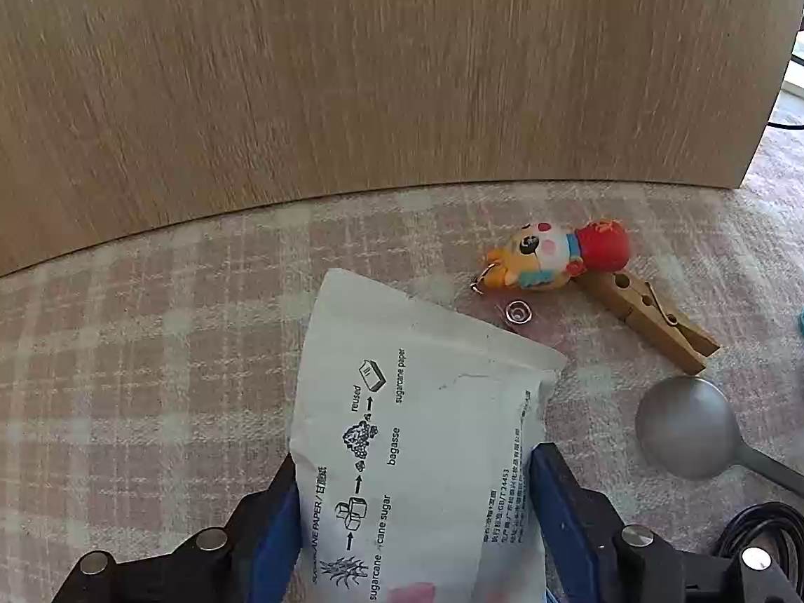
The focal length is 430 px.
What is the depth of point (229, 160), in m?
0.155
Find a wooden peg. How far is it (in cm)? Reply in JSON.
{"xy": [649, 313], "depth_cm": 13.1}
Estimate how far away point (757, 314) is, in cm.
14.2
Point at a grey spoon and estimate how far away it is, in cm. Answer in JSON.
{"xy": [699, 438], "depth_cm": 12.3}
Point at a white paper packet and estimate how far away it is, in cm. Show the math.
Pixel: (417, 475)
Edges: (294, 462), (528, 473)
Span in pixels = √((528 − 294)² + (473 − 462)²) = 234 px
Physical span ≈ 5.9 cm
Distance = focal length × physical span / span in pixels = 430 × 5.9 / 234 = 10.8 cm
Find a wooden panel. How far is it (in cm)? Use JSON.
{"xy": [326, 38], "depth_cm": 11.9}
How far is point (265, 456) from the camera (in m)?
0.122
